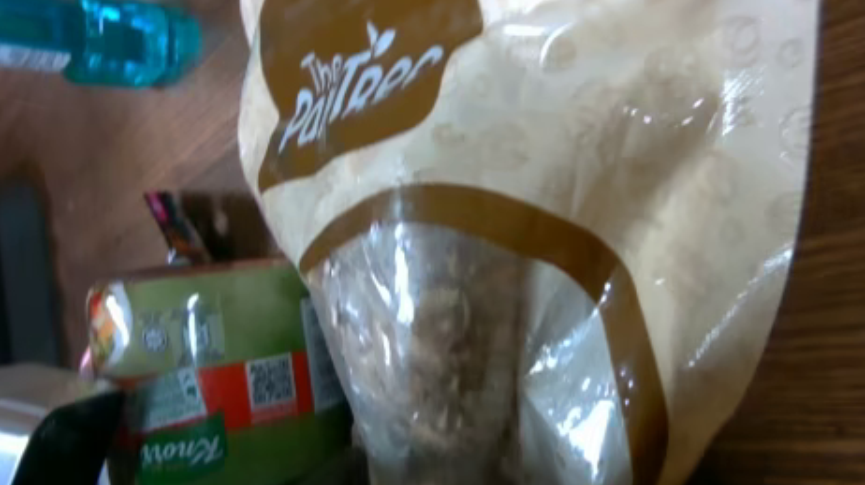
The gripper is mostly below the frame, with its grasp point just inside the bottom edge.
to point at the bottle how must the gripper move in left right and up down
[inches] Left: 7.0 in, up: 2.0 in
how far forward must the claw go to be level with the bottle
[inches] ~7.4 in
